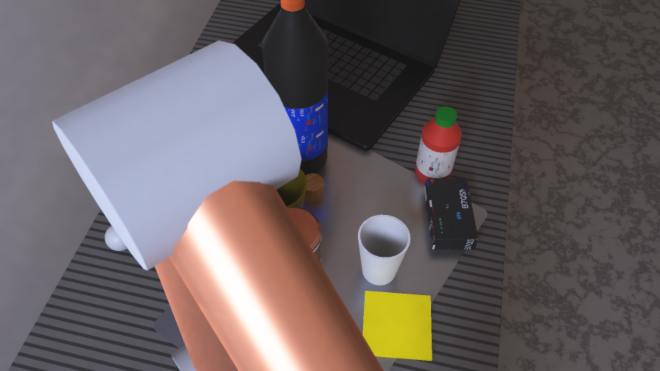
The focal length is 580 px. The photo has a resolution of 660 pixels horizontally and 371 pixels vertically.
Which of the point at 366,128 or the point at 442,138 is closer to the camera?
the point at 442,138

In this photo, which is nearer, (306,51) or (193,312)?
(193,312)

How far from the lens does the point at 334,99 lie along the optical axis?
3.360 feet

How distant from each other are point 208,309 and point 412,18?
91.5cm

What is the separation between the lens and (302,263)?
0.799ft

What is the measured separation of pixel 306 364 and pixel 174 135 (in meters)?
0.10

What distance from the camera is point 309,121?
0.84 metres

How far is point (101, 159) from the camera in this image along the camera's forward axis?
21.0 cm

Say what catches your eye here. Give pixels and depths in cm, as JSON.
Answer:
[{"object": "tile", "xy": [398, 324], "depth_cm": 78.0}, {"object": "bottle", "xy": [300, 78], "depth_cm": 76.7}, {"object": "cup", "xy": [384, 244], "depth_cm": 82.3}, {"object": "box", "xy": [450, 214], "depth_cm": 85.8}]

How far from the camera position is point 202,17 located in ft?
5.17

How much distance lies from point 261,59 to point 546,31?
1823 mm

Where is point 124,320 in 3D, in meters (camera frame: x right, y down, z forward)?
(-0.277, 0.183, 0.787)

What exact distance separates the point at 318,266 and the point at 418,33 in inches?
34.86

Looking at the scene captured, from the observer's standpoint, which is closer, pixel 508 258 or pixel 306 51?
pixel 306 51

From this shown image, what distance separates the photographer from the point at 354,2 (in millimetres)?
1108

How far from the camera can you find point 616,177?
2.03 meters

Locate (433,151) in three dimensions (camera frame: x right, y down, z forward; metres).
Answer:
(0.154, -0.051, 0.869)

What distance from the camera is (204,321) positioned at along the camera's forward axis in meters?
0.40
